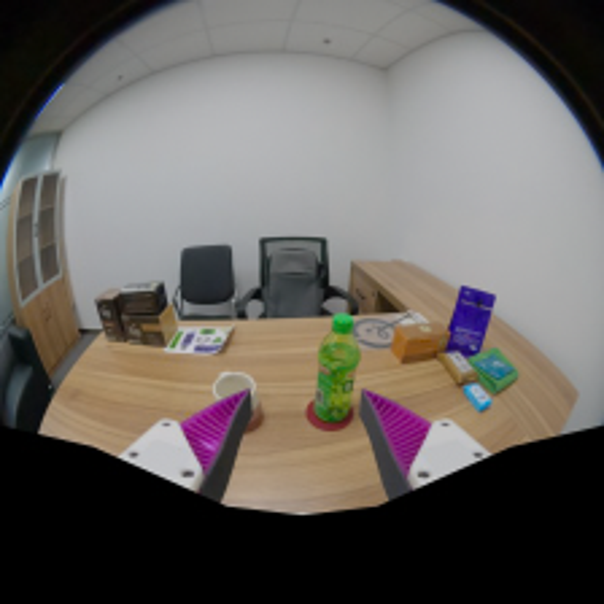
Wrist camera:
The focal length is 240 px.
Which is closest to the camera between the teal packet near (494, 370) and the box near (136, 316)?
the teal packet
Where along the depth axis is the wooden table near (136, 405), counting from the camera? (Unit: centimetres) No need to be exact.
around 36 centimetres
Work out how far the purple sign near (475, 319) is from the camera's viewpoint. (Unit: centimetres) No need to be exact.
around 52 centimetres
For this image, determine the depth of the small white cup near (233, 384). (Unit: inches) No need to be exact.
around 16 inches
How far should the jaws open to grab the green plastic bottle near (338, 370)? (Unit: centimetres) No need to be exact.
around 5 centimetres
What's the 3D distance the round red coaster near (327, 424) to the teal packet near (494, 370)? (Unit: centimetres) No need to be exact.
around 45 centimetres
